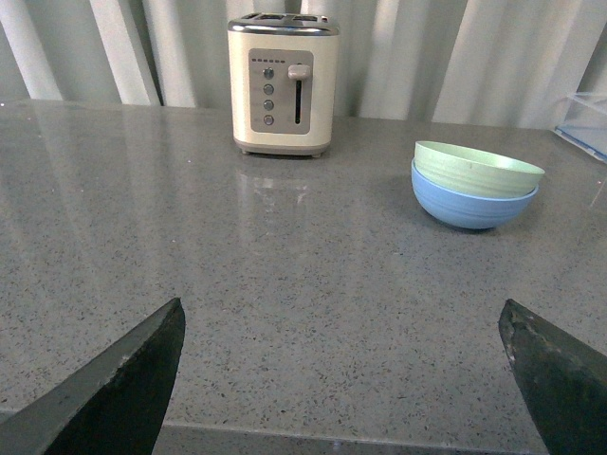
<question>What's the forward offset of the blue bowl at (456, 209) from the fingertips along the tool axis? Give it in centimetres. Use a full sentence.</question>
<answer>The fingertips would draw level with the blue bowl at (456, 209) after a forward move of 26.4 centimetres.</answer>
<question>How big is the gap between the gripper tips and the green bowl at (469, 171)? Give it in centimetres. Use a full sentence.</question>
<answer>From the end effector fingertips to the green bowl at (469, 171) it is 30.8 centimetres.</answer>
<question>Relative to the gripper, how far over to the left or right is the blue bowl at (456, 209)? Give it in centimetres. Use a full sentence.</question>
<answer>The lateral move that lines the hand up with the blue bowl at (456, 209) is 14.7 centimetres right.</answer>
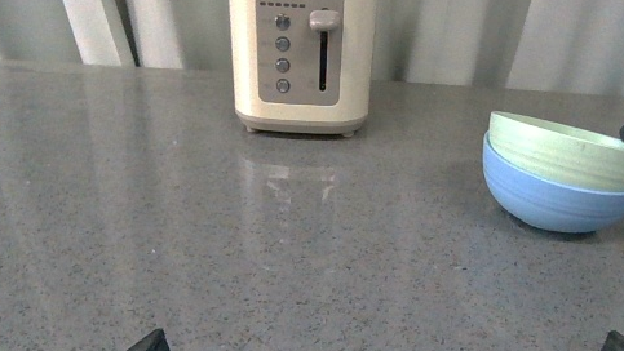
<question>What's the forward offset of the blue bowl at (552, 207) from the fingertips along the tool axis? Give it in centimetres. Use a full sentence.</question>
<answer>The fingertips would draw level with the blue bowl after a forward move of 25.9 centimetres.</answer>
<question>Relative to the gripper, how far over to the left or right is the blue bowl? Give it in centimetres. Use a full sentence.</question>
<answer>The lateral move that lines the hand up with the blue bowl is 15.2 centimetres right.</answer>
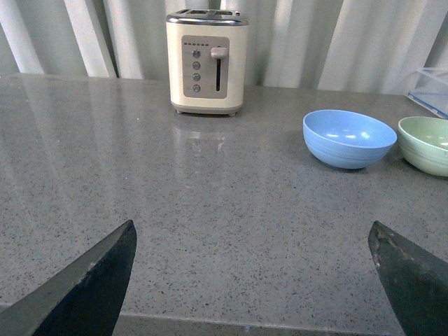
<question>What's the forward offset of the green bowl at (428, 160) from the fingertips along the tool axis? Give it in centimetres. Use a full sentence.</question>
<answer>The fingertips would draw level with the green bowl at (428, 160) after a forward move of 26.9 centimetres.</answer>
<question>Relative to the gripper, how far over to the left or right is the blue bowl at (337, 134)? Give it in centimetres. Use a full sentence.</question>
<answer>The lateral move that lines the hand up with the blue bowl at (337, 134) is 18.7 centimetres right.</answer>
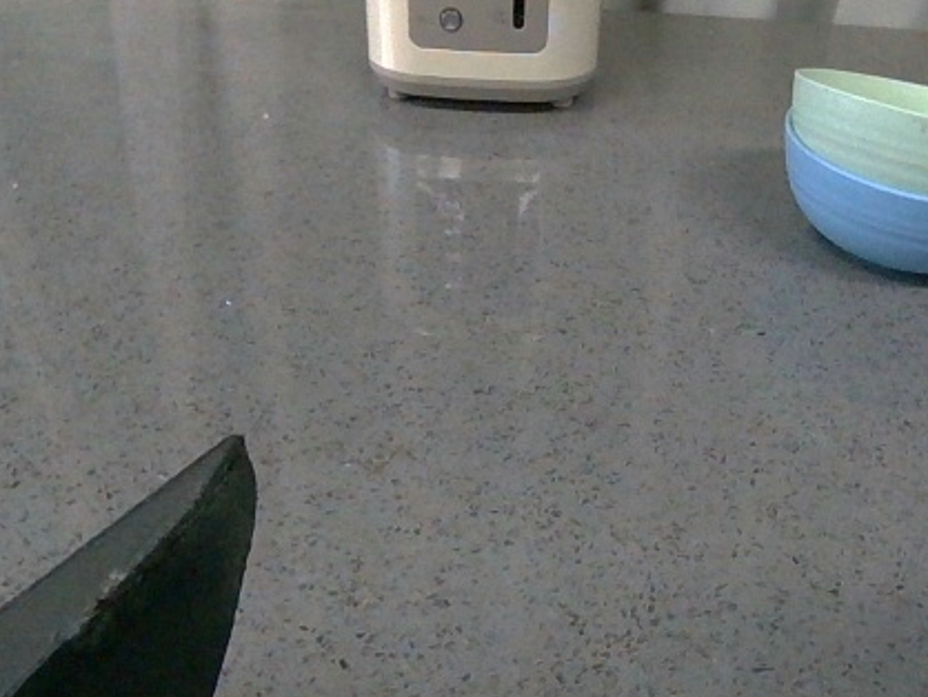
<question>What's the forward offset of the blue bowl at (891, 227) from the fingertips along the tool axis? Give it in centimetres. Use a full sentence.</question>
<answer>The fingertips would draw level with the blue bowl after a forward move of 26.4 centimetres.</answer>
<question>Relative to the gripper, how far over to the left or right is the blue bowl? Give it in centimetres. Use a full sentence.</question>
<answer>The lateral move that lines the hand up with the blue bowl is 14.7 centimetres right.</answer>
